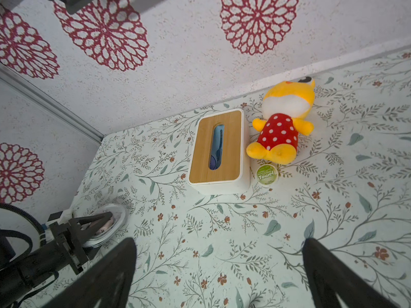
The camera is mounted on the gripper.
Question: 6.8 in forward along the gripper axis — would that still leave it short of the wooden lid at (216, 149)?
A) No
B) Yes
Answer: B)

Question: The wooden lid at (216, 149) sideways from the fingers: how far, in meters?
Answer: 0.011 m left

